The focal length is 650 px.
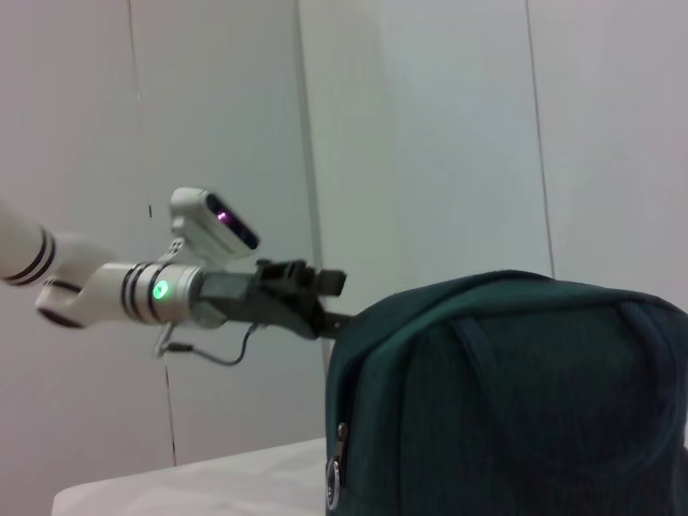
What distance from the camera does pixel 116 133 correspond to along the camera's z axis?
4.428ft

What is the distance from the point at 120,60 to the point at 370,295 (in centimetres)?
70.8

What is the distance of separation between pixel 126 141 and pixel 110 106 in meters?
0.075

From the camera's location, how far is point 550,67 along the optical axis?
72.9 cm

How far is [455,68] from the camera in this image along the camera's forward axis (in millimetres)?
886

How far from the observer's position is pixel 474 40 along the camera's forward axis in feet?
2.767

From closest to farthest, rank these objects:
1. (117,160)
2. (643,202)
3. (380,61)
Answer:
(643,202) < (380,61) < (117,160)

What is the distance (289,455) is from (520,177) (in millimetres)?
428

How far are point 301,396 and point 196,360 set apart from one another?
0.246 meters

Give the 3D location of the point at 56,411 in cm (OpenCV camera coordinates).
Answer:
(-60.5, 31.0, 134.9)

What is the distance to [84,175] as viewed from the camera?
4.391ft

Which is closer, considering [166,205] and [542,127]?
[542,127]

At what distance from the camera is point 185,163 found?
4.539 ft

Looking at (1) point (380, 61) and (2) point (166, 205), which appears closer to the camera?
(1) point (380, 61)

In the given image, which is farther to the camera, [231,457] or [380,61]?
[380,61]

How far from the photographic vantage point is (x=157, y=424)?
54.97 inches

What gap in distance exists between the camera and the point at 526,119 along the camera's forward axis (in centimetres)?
77.2

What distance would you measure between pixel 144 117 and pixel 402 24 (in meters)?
0.628

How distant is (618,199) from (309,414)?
3.198 feet

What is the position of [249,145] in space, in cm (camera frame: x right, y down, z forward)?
(-22.0, -24.8, 141.2)

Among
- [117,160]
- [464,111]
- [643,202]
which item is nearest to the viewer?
[643,202]

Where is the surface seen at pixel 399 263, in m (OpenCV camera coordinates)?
(0.081, 0.006, 1.093)

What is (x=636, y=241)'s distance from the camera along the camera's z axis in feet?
2.138
